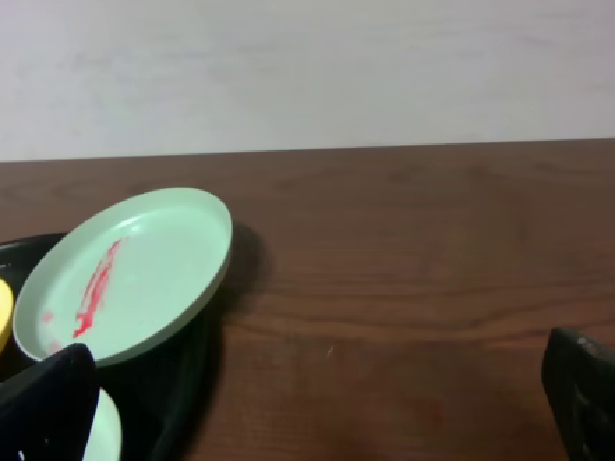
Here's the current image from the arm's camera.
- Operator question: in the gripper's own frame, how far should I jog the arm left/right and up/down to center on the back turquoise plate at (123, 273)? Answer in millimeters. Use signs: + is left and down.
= [+156, +136]
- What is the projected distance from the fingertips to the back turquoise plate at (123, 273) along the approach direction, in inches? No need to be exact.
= 10
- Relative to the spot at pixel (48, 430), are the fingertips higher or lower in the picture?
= higher
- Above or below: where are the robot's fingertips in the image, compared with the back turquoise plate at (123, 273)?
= below
